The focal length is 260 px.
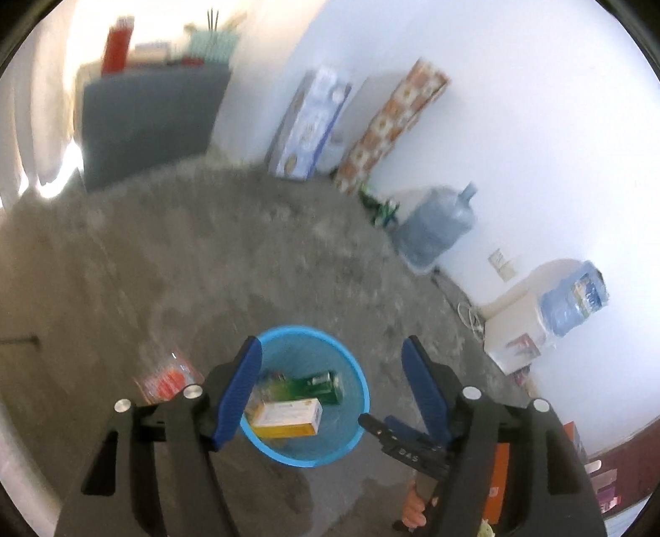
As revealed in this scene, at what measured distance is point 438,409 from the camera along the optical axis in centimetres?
7.9

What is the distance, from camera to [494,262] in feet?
4.031

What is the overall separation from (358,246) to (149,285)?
0.848 m

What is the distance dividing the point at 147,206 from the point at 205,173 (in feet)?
1.058

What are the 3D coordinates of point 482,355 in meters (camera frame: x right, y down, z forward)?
(0.802, 0.452, 1.123)

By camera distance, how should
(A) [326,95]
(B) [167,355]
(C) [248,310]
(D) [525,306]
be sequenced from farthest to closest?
(D) [525,306], (A) [326,95], (C) [248,310], (B) [167,355]

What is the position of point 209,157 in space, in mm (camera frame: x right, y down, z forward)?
(-558, -514, 1015)

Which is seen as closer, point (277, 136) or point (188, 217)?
point (188, 217)

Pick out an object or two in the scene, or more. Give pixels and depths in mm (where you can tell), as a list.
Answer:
- green plastic bottle (326, 383)
- dispenser (517, 327): 1070 mm
- water jug (437, 224)
- white wall stand leaning boxes (310, 125): 1011 mm
- blue mesh basket (356, 365)

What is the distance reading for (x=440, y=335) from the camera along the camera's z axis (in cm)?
103.8

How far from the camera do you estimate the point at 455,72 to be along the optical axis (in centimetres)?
92.3

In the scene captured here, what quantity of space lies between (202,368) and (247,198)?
2.293ft

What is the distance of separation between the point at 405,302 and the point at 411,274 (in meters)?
0.213

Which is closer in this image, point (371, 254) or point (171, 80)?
point (171, 80)

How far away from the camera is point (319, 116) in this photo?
0.992 metres

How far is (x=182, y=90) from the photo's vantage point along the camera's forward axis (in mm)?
612

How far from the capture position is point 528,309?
1.061 meters

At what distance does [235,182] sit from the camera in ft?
3.277
